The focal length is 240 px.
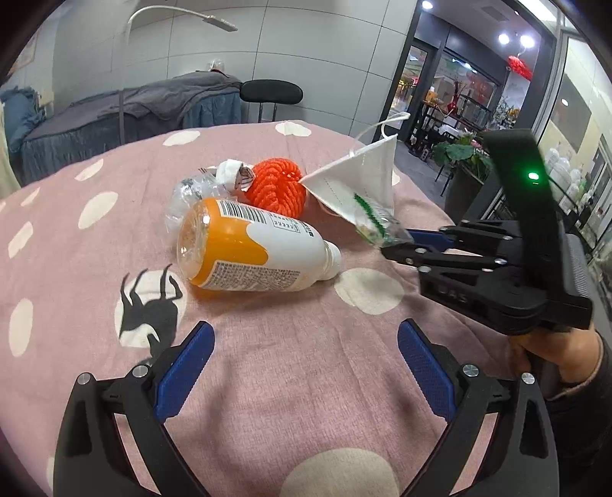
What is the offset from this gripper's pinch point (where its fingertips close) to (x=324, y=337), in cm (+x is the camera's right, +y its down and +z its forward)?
(1.3, 2.2, 3.1)

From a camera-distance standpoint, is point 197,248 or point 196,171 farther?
point 196,171

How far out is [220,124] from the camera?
826mm

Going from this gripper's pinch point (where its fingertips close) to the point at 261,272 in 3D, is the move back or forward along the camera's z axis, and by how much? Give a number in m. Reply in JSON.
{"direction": "forward", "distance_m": 0.020}

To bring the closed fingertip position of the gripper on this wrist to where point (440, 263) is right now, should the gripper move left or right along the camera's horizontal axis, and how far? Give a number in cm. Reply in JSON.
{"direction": "right", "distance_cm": 9.0}

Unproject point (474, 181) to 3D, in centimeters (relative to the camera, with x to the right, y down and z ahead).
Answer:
(139.6, -63.2, 152.4)

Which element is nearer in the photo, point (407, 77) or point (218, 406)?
point (218, 406)

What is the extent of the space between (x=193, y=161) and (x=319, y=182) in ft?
0.615

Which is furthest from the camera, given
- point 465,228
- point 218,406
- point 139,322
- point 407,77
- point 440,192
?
point 407,77

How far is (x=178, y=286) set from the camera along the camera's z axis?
0.158 metres

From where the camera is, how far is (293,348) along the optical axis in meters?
0.148

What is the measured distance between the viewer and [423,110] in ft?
10.533

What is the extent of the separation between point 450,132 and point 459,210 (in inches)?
74.19

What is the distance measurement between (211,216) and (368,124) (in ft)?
4.228

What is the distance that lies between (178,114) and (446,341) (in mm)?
861

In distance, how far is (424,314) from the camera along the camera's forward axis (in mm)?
186

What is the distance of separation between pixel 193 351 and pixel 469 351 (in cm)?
19.8

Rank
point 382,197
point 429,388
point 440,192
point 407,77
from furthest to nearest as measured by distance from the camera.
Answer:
point 407,77 > point 440,192 > point 382,197 > point 429,388

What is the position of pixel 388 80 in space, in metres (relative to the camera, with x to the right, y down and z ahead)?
(0.424, -0.925, 0.914)

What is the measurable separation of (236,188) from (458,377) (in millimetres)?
218

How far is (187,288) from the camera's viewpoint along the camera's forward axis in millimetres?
160

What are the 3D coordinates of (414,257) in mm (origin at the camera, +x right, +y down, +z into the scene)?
(80, 0, 164)

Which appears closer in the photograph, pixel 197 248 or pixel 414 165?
pixel 197 248

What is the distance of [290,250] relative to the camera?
0.162 metres

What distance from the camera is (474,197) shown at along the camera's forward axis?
1.557 meters

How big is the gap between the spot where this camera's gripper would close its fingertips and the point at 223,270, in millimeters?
56

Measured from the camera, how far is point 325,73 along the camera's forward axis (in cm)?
94.3
